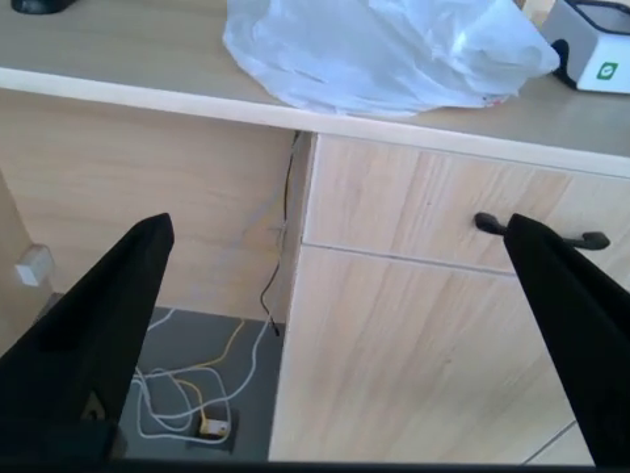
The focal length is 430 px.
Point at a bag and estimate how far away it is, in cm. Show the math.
Location: (347, 57)
Edges: (234, 57), (558, 57)
Size in the image = 558 - 234 = 324 px
Physical size ≈ 27.4 cm
Depth = focal length × physical size / size in the image = 430 × 27.4 / 324 = 36.4 cm
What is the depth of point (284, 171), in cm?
100.6
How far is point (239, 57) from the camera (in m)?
0.40
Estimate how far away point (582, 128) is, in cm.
33.9
